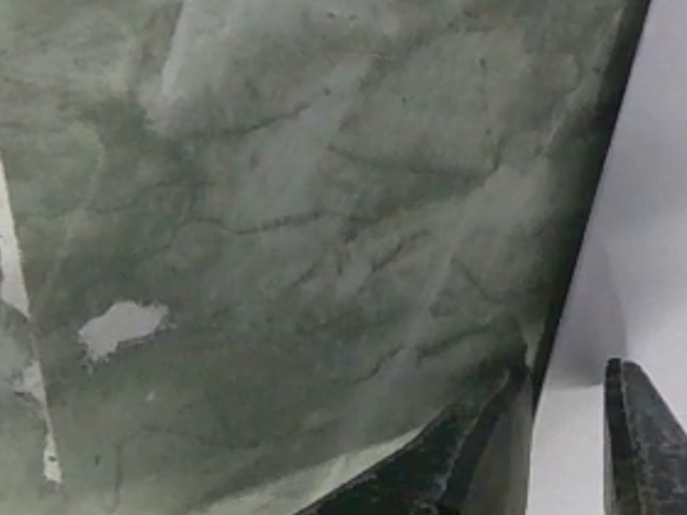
Q: What's the range from the camera to the spot at 428,121? I need it in cm.
A: 12 cm
Q: What's the z-distance of the spot at 138,450 from the camera? I need it in cm.
A: 13 cm
Q: Which is closer to the camera if you compare the spot at 315,258 and the spot at 516,484?
A: The spot at 315,258
Q: Tell me the distance from the viewpoint to the spot at 6,310. I need it in cm.
A: 11 cm
Q: Where along the depth axis is the spot at 168,388, counting from the camera? I need it in cm.
A: 13 cm
Q: How distant is the spot at 138,450 from the spot at 315,258? I need it in cm.
A: 3 cm
Q: Give me the range from the camera to the spot at 23,158. I need it in cm.
A: 10 cm
Q: Please estimate how far the spot at 23,158 lies from the spot at 168,388. I need it in cm.
A: 3 cm
